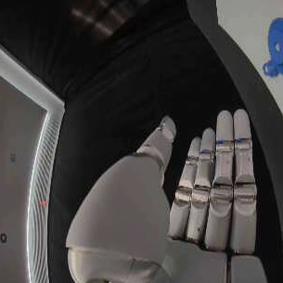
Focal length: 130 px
How far is the spot at pixel (205, 84) from where the picture was taken? Approximately 69.4 centimeters.
Please report the distance between the lens and the spot at pixel (58, 167). Its depth is about 135.2 centimeters.
I'd like to know which is nearer the camera: the spot at pixel (168, 75) or the spot at pixel (66, 140). That would be the spot at pixel (168, 75).
What is the distance between the camera and the spot at pixel (188, 95)? I'd estimate 73.5 centimeters.
How far is the spot at pixel (51, 227) from me, looking through this camera? 122.0 centimeters or so.
Camera-to-spot at pixel (144, 62) range? Roughly 101.5 centimeters from the viewpoint.
